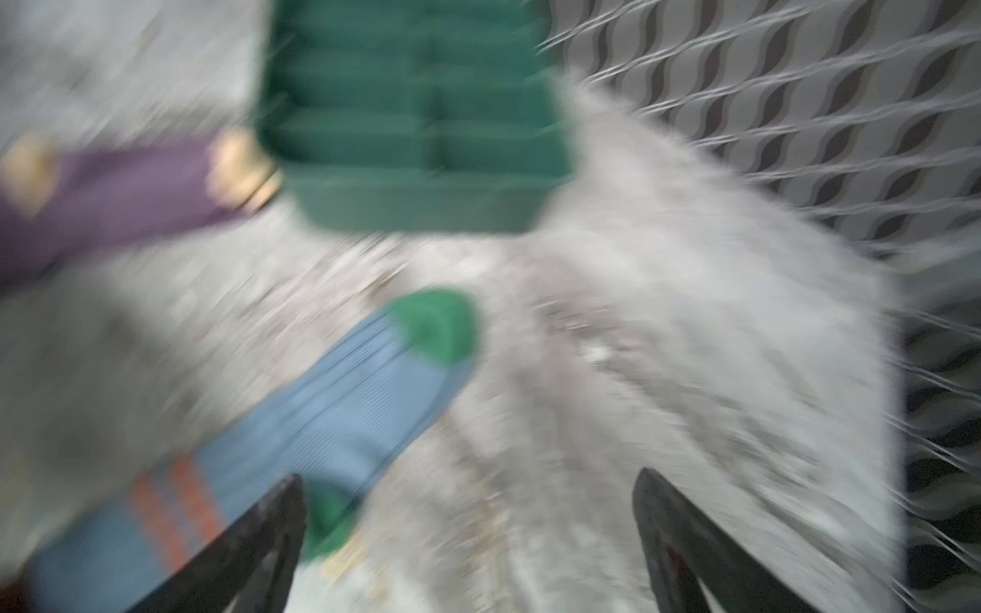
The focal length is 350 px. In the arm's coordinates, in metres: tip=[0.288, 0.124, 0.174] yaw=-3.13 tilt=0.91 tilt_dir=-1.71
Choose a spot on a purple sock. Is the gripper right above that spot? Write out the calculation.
Purple sock: at (121, 185)
Where the gripper would land: (425, 480)
Offset right in the image: about -0.245 m
Offset up in the image: about 0.196 m
Image right, in the arm's axes = (cos(yaw), sin(yaw)) = (cos(-3.13), sin(-3.13)) = (-1.000, -0.012)
Image up, in the arm's axes = (-sin(yaw), cos(yaw)) = (0.012, -1.000)
Move = offset right * image right + offset up * image up = -0.245 * (-1.000, -0.012) + 0.196 * (0.012, -1.000) = (0.247, -0.193) m
Goal = tip + move = (0.288, 0.124) + (0.247, -0.193) = (0.535, -0.069) m
Distance to move = sqrt(0.247^2 + (-0.193)^2) = 0.313 m
Lined up (within 0.02 m)? 0.313 >= 0.02, so no
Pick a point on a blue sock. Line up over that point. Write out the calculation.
Blue sock: at (345, 414)
Where the gripper would land: (425, 480)
Offset right in the image: about -0.059 m
Offset up in the image: about 0.041 m
Image right, in the arm's axes = (cos(yaw), sin(yaw)) = (cos(-3.13), sin(-3.13)) = (-1.000, -0.012)
Image up, in the arm's axes = (-sin(yaw), cos(yaw)) = (0.012, -1.000)
Move = offset right * image right + offset up * image up = -0.059 * (-1.000, -0.012) + 0.041 * (0.012, -1.000) = (0.059, -0.040) m
Goal = tip + move = (0.288, 0.124) + (0.059, -0.040) = (0.347, 0.084) m
Distance to move = sqrt(0.059^2 + (-0.040)^2) = 0.071 m
Lined up to begin with (within 0.02 m)? 0.071 >= 0.02, so no
